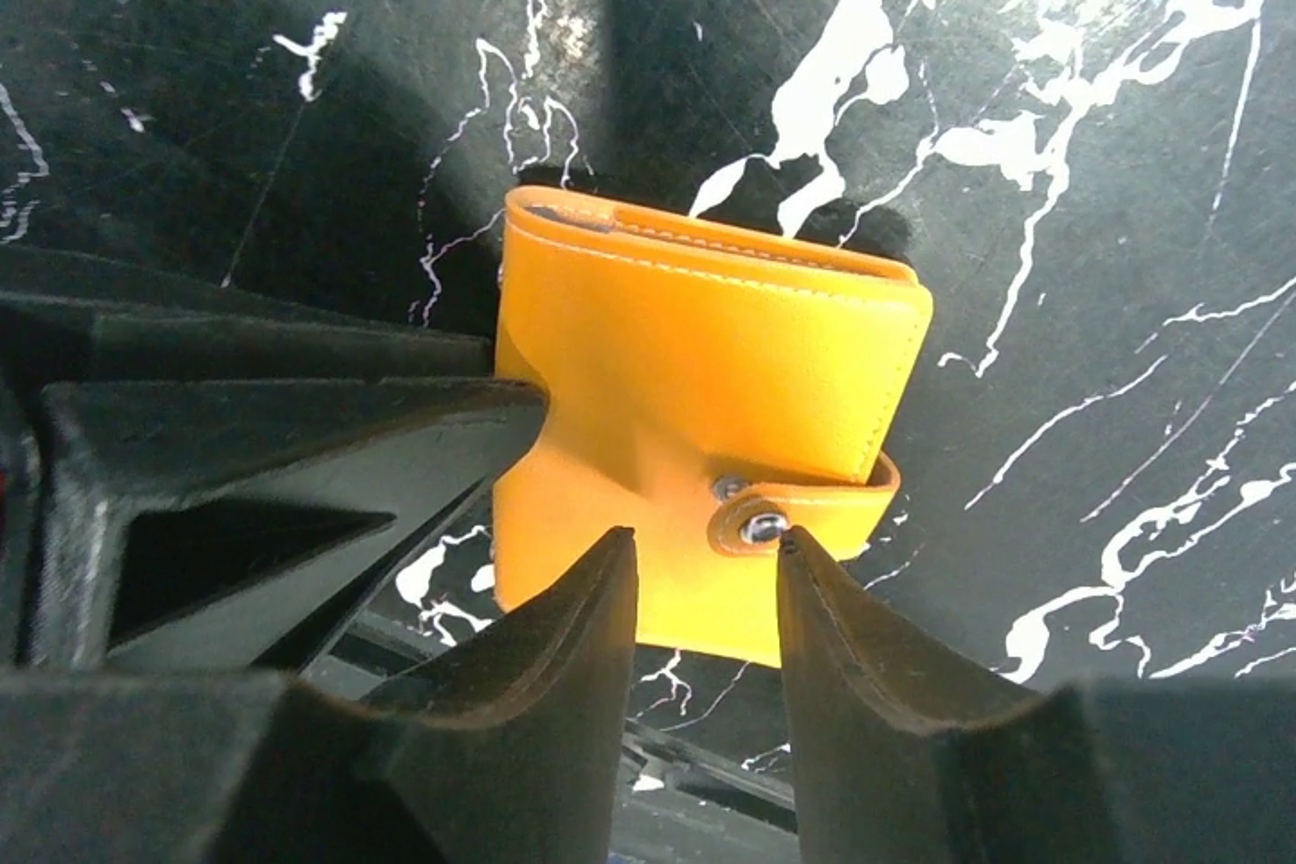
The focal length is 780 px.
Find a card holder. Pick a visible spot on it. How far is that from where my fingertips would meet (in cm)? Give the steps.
Where the fingertips would meet: pixel (704, 540), depth ≈ 14.9 cm
Card holder: pixel (715, 341), depth ≈ 14.0 cm
Ahead = object depth - fingertip depth = 14.0 - 14.9 = -0.9 cm
Right of the fingertips ≈ 0.2 cm
Down from the fingertips ≈ -3.7 cm
Distance = √(ahead² + right² + down²) = √((-0.9)² + 0.2² + (-3.7)²) = 3.8 cm
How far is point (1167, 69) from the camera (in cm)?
12.5
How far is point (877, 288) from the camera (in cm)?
13.4
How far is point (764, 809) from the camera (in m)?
0.290
